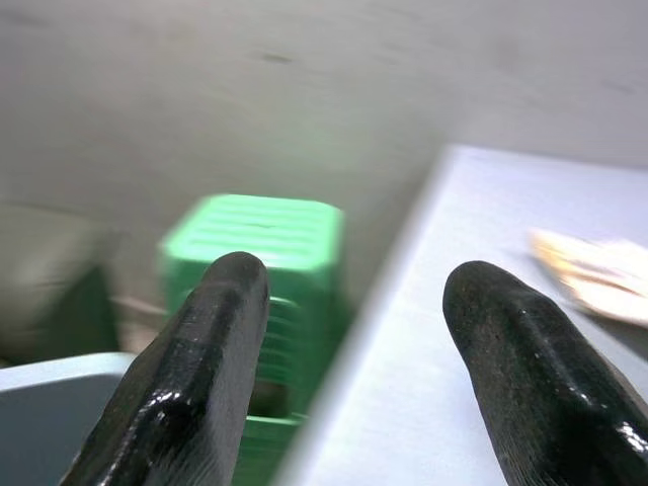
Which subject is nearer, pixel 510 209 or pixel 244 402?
pixel 244 402

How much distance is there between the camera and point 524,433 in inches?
2.58

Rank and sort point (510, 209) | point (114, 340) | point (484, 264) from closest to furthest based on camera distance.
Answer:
point (484, 264)
point (510, 209)
point (114, 340)

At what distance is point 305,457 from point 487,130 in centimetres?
79.0

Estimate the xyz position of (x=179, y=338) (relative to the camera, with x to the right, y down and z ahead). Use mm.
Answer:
(-23, 15, 63)

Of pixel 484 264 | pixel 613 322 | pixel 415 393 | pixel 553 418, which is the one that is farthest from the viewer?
pixel 613 322

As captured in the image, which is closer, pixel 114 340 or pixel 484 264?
pixel 484 264

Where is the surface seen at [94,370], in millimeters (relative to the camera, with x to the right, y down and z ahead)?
(-195, 109, 341)

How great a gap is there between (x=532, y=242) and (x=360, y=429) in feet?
0.899

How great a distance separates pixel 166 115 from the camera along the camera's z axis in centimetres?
94.0

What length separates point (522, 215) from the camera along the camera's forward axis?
44.4 cm

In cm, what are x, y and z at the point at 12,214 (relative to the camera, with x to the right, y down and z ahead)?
(-63.3, -5.3, 82.1)

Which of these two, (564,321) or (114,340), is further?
(114,340)

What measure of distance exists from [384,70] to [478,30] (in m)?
0.196

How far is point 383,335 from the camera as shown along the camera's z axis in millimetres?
240

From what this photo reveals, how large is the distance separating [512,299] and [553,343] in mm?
13

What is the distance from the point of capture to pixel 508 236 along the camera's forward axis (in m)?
0.384

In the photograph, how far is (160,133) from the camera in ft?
3.178

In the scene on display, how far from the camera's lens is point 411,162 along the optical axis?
0.826m

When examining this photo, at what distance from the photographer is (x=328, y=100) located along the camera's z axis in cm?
82.4

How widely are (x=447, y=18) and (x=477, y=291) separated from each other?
0.844m

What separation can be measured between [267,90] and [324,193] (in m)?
0.243

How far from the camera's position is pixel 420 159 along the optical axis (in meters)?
0.823
